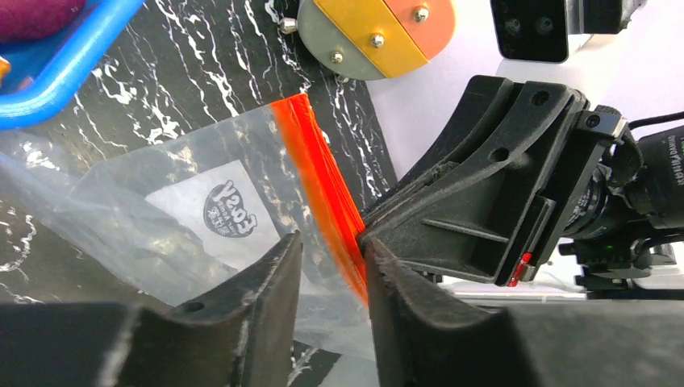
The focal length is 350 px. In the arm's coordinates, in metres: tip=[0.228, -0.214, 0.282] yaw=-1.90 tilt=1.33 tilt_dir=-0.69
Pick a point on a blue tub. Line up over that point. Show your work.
Blue tub: pixel (56, 60)
Where the gripper would land: (331, 240)
Gap right in the image ≈ -0.074 m
Gap up in the image ≈ 0.110 m
Image right, in the arm's axes = (cos(yaw), sin(yaw)) = (cos(-1.90), sin(-1.90)) = (-0.323, -0.946)
Image up, in the arm's axes = (-sin(yaw), cos(yaw)) = (0.946, -0.323)
Move = gap right × image right + gap up × image up = -0.074 × (-0.323, -0.946) + 0.110 × (0.946, -0.323) = (0.128, 0.034) m
New position = tip + move = (0.228, -0.214) + (0.128, 0.034) = (0.356, -0.180) m
Length of the move = √(0.128² + 0.034²) = 0.132 m
Already lined up (within 0.02 m)? 0.132 ≥ 0.02, so no
